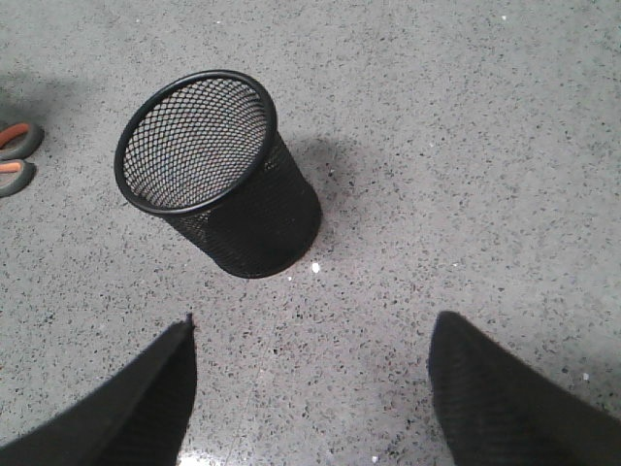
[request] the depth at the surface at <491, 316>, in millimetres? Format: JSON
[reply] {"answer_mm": 253}
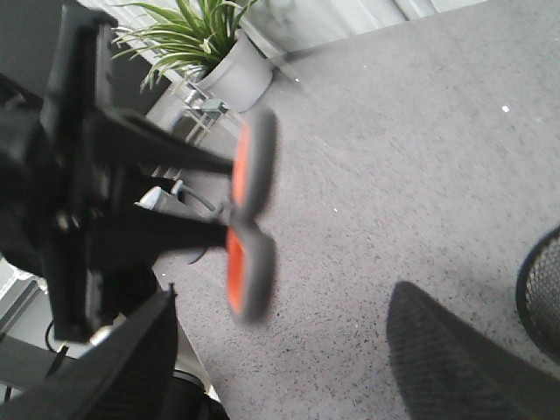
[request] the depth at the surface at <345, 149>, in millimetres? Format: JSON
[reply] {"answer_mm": 646}
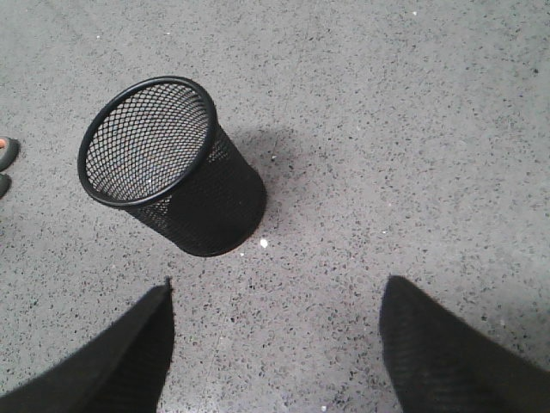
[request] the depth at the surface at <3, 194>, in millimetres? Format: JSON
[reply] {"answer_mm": 403}
